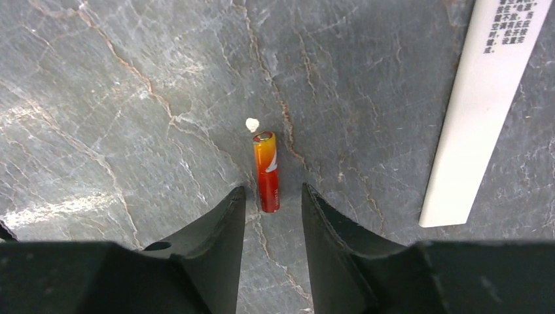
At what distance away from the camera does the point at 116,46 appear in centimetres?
11.2

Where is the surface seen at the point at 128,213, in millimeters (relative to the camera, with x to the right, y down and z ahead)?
(-82, 31, 157)

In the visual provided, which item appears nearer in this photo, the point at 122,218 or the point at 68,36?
the point at 68,36

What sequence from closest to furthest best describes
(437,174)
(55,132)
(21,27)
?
(21,27)
(55,132)
(437,174)

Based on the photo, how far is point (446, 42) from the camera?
0.119m

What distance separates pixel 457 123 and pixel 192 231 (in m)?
0.127

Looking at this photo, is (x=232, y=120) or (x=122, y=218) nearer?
(x=232, y=120)

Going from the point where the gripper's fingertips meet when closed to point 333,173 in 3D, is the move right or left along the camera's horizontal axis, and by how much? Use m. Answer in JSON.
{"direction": "right", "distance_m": 0.032}

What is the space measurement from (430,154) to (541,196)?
8.4cm

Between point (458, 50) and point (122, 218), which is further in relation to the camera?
point (122, 218)

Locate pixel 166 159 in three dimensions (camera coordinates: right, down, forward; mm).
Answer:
(-54, 1, 140)

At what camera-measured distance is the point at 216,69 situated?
0.119 metres

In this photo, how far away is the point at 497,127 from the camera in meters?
0.136

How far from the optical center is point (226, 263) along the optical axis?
8.9 cm

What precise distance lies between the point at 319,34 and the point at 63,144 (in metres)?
0.128

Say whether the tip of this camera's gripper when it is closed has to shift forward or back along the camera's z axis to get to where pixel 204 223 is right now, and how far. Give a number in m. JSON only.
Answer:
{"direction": "back", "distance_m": 0.057}

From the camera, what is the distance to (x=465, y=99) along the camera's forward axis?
0.127 m

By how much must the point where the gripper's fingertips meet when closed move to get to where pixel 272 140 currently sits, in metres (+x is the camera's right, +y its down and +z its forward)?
(0.000, -0.025, -0.017)

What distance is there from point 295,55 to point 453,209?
12.9cm

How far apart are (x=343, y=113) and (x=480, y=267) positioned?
10.7 cm

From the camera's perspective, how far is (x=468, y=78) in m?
0.123

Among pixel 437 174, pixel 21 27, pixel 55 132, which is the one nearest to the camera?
pixel 21 27

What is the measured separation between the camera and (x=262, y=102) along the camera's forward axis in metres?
0.128

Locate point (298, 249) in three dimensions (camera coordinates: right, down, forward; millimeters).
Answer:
(14, 59, 179)

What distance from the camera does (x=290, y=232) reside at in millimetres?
171

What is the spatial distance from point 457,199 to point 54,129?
0.691 feet

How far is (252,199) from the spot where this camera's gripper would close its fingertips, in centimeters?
1.5
